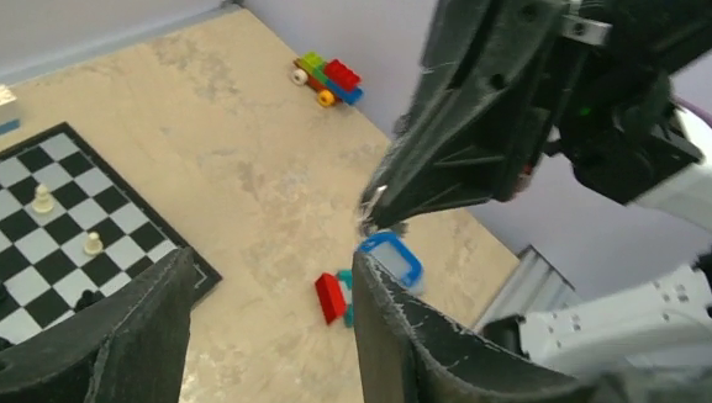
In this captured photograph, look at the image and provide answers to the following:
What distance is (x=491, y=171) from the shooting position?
266mm

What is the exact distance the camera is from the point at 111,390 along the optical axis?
0.250ft

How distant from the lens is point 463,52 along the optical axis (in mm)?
245

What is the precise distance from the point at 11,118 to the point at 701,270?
80.8cm

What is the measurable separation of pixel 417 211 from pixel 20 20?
2.323 feet

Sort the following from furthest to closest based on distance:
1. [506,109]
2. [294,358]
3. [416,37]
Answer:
1. [416,37]
2. [294,358]
3. [506,109]

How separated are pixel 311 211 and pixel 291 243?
0.070m

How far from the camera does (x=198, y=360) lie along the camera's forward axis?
0.618 m

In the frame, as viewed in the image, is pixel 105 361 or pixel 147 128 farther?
pixel 147 128

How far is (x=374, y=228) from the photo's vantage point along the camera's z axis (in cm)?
22.8

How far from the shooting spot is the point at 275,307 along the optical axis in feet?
2.290

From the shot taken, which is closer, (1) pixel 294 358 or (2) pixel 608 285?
(1) pixel 294 358

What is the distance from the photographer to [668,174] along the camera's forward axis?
14.16 inches

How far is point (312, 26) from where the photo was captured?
994 mm

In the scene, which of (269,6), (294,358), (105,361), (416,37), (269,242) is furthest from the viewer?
(269,6)

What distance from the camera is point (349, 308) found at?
0.724 meters

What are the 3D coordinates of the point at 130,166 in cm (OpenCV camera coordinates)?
(-32.0, -4.8, 71.8)

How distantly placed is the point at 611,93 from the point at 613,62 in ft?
0.076

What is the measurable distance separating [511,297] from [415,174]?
0.705m

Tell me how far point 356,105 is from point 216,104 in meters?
0.279

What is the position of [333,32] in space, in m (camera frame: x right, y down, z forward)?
(-0.043, -0.315, 0.974)

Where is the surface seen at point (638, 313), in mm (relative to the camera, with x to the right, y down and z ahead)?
(273, 108, 552)

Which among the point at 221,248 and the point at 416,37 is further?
the point at 416,37
